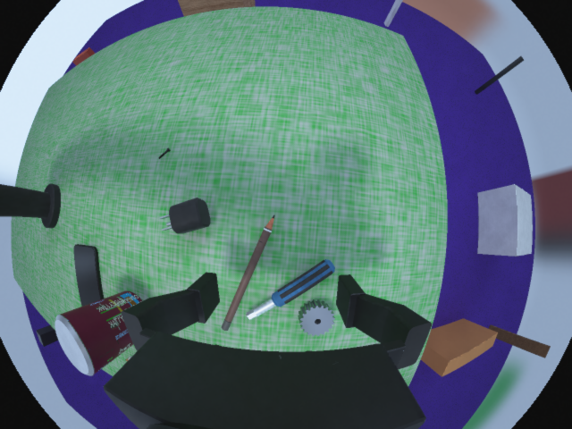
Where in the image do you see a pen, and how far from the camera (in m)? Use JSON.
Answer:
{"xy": [248, 274], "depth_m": 0.188}

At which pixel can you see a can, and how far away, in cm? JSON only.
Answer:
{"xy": [105, 324], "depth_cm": 10.7}

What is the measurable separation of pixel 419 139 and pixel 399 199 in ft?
0.347

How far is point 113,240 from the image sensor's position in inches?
7.50

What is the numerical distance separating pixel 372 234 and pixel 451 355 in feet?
4.427

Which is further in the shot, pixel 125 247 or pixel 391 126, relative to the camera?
pixel 391 126

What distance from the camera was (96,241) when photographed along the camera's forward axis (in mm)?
188

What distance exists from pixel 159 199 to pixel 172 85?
18.1 centimetres

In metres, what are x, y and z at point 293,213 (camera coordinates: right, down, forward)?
(0.008, -0.001, 0.204)

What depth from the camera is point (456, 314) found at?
107.8 centimetres

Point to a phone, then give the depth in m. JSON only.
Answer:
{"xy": [88, 273], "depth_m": 0.175}

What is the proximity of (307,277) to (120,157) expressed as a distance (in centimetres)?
30.0

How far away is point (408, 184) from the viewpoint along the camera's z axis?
0.213 meters

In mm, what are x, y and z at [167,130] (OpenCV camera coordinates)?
(-157, -110, 206)

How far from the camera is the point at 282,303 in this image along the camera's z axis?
0.590ft

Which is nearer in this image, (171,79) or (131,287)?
(131,287)

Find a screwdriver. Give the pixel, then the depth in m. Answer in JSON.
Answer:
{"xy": [295, 288], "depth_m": 0.180}

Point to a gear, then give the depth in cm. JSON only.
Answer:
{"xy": [315, 314], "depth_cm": 17.7}

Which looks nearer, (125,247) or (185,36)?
(125,247)

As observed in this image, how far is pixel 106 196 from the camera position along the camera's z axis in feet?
0.639

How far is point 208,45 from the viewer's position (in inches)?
8.73

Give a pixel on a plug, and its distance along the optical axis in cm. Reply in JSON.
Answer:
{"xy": [188, 216], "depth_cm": 16.7}

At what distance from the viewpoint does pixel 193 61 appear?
0.218 metres
